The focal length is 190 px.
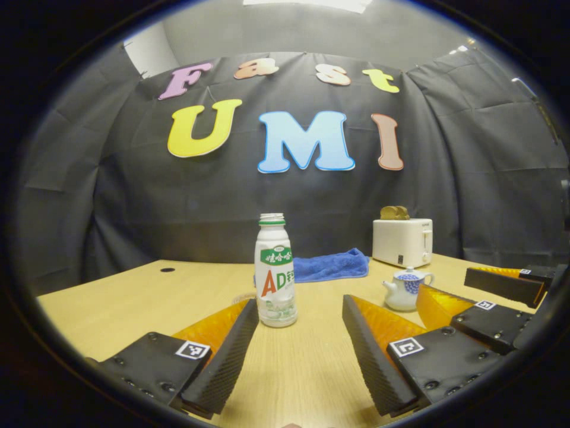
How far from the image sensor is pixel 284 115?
650mm

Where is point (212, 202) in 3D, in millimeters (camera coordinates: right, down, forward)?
(-269, -49, 658)

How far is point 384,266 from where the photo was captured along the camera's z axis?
0.51m

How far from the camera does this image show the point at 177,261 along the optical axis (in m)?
0.68

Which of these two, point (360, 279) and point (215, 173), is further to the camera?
point (215, 173)

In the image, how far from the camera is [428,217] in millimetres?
619

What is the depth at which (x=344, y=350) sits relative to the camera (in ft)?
0.56

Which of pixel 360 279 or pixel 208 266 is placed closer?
pixel 360 279

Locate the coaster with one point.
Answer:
(239, 297)

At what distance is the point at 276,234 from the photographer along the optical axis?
253 mm

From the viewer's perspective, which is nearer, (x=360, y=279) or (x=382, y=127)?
(x=360, y=279)

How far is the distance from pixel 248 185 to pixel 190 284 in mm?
417

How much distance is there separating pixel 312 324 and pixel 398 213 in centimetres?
45.3

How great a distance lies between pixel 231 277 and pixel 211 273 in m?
0.09

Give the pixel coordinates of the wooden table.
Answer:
(123,302)

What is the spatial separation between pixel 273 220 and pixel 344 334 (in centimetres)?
21.8

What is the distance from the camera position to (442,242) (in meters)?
0.59

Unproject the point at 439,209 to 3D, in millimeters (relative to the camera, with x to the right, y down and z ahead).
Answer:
(649, -25, 599)

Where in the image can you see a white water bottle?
(275, 271)

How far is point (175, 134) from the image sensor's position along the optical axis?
0.67 metres
